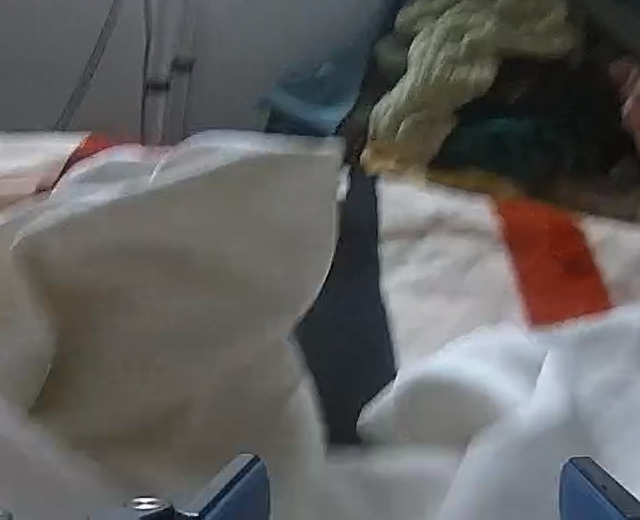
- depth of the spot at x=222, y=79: 1.74 meters
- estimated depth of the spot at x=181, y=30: 1.64 meters
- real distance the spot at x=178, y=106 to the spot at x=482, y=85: 0.73 meters
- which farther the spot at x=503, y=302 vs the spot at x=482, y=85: The spot at x=482, y=85
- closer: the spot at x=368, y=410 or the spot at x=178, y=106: The spot at x=368, y=410
